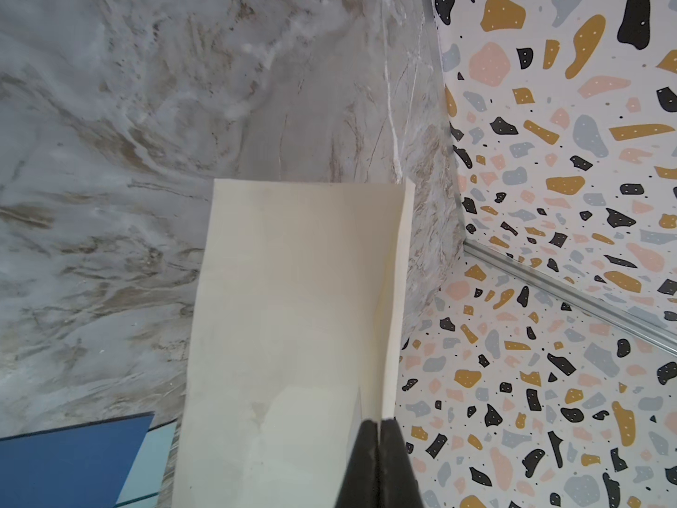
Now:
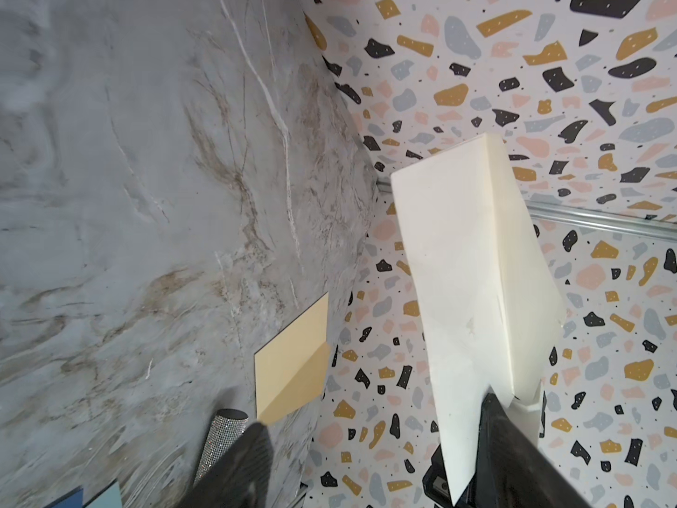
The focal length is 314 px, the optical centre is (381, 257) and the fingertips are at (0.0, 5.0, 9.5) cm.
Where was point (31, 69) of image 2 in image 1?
[248, 93]
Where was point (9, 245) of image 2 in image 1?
[188, 208]
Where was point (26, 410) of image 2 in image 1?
[148, 332]
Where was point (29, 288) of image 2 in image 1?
[186, 243]
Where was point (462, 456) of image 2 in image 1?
out of view
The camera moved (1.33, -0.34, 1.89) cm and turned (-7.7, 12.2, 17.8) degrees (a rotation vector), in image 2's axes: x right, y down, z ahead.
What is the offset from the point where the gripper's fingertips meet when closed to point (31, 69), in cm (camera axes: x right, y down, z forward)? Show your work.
Same point in image 1: (248, 93)
Lens distortion: small, but non-square pixels can throw off triangulation
Depth by eye ≈ 17.9 cm
Right of the camera ≈ -19.9 cm
Down from the camera ≈ -10.1 cm
Offset = (right, down, depth) - fingertips = (-19.9, -10.1, 17.9) - (0.0, 5.0, 9.5) = (-19.9, -15.1, 8.4) cm
Would the fingertips close on that exact spot? no
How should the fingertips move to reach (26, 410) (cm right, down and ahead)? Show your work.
Same point in image 1: (148, 332)
Lens distortion: small
Corrected for the turn = (148, 332) rotated by (7.7, -12.2, -17.8) degrees = (74, 388)
Parallax in x = 74 - 26 = 48 px
Pixels from centre = 74 - 381 = -307 px
Depth = (focal length × move right - pixels from centre × move ahead) / parallax = (314 × 1.33 - (-307) × 1.89) / 48 = (417.62 - (-580.23)) / 48 = 997.85 / 48 = 20.8 cm
Right of the camera ≈ -23.7 cm
Down from the camera ≈ 9.4 cm
Offset = (right, down, depth) - fingertips = (-23.7, 9.4, 20.8) - (0.0, 5.0, 9.5) = (-23.7, 4.4, 11.3) cm
Would the fingertips close on that exact spot? no
